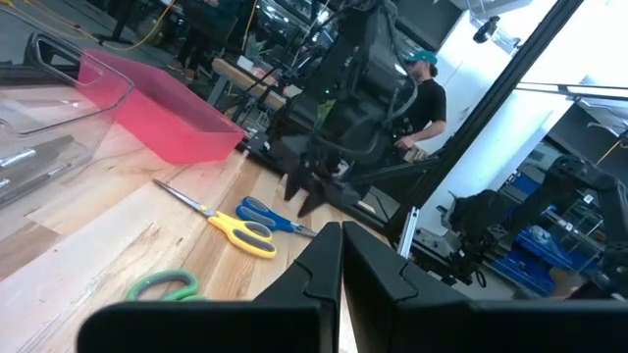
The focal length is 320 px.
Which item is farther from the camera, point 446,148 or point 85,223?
point 446,148

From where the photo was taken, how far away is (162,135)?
49.9 cm

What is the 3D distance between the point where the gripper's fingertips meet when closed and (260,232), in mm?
383

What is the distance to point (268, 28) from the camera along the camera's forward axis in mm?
3656

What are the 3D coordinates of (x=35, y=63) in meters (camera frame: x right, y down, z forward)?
(-0.441, -0.182, 0.494)

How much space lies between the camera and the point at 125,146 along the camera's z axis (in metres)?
0.472

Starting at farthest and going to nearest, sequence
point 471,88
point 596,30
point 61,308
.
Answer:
1. point 471,88
2. point 596,30
3. point 61,308

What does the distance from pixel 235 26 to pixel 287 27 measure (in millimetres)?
597

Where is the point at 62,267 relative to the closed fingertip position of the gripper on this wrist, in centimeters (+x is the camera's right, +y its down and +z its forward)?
(-22.0, 5.4, 15.0)

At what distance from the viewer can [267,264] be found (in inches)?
16.83

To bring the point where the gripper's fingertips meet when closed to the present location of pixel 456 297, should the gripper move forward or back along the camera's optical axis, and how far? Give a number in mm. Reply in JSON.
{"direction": "back", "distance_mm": 51}

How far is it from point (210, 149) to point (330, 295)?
55.0 cm

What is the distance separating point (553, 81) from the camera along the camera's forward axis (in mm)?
3244

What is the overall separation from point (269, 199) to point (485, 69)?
389.4 cm

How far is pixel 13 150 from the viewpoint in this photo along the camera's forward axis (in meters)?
0.313

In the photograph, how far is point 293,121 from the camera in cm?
70.4

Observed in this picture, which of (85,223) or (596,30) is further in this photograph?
(596,30)

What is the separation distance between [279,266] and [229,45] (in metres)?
3.596

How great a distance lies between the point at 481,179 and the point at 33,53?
153.06 inches

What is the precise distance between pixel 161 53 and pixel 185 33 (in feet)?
1.320

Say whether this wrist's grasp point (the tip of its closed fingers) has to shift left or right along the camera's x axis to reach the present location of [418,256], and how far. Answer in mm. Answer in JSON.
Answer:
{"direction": "right", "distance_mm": 265}

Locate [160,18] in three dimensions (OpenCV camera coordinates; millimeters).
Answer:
(-1830, -1886, 3689)

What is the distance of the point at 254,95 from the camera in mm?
1908

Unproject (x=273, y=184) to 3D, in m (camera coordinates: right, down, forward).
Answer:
(-0.093, 0.013, 0.684)

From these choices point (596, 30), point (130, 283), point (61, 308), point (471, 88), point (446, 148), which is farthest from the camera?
point (471, 88)

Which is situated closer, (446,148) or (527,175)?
(446,148)

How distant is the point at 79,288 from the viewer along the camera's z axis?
0.253 m
